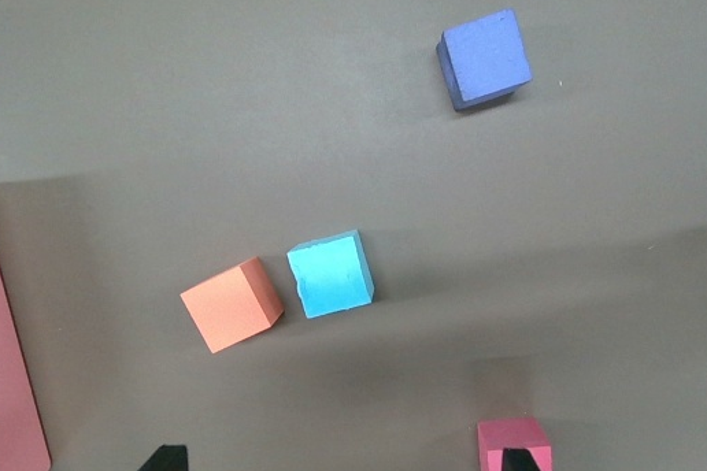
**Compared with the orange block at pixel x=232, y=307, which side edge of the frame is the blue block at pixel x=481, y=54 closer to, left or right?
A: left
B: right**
B: right

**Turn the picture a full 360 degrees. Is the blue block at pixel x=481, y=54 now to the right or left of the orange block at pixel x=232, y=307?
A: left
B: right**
B: right

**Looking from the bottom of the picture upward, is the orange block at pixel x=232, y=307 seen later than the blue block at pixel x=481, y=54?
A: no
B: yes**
A: no

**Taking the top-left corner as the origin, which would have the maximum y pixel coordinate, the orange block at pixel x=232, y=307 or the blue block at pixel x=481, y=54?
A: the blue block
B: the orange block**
B: the orange block

